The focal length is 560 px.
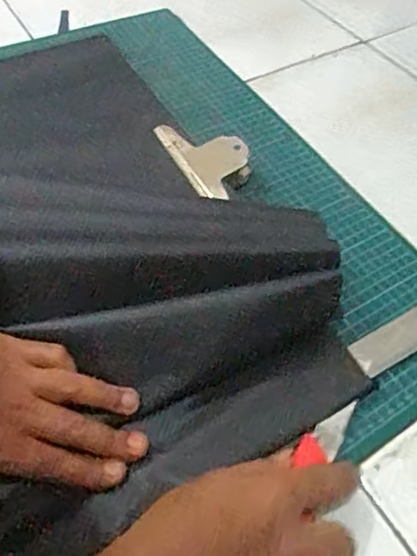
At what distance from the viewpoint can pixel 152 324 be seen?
0.417 m

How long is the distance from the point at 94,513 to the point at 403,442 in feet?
0.713

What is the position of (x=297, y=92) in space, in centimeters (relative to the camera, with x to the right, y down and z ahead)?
(11.3, -23.2, 67.7)

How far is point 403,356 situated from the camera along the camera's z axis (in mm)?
467

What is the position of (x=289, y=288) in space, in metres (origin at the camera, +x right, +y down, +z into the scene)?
(0.058, 0.005, 0.417)

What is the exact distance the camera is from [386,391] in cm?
45.4

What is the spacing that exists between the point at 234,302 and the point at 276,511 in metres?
0.132

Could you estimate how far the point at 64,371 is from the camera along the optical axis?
0.396 meters

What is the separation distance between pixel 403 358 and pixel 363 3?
0.587 m

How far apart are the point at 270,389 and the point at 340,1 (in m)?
0.645

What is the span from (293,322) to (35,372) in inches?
7.13

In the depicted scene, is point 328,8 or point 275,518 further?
point 328,8

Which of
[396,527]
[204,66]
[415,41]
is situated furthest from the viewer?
[415,41]

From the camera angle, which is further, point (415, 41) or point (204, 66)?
point (415, 41)

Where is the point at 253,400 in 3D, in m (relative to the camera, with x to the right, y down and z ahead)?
(0.032, 0.082, 0.423)

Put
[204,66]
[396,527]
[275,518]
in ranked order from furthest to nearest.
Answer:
[204,66]
[396,527]
[275,518]

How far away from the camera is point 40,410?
0.384 metres

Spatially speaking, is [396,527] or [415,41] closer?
[396,527]

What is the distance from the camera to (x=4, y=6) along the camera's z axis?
28.54 inches

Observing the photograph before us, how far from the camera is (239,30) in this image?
0.753m

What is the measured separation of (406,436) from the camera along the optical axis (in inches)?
17.26

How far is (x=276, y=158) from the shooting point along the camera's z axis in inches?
23.16

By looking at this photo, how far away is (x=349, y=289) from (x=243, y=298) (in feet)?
0.442
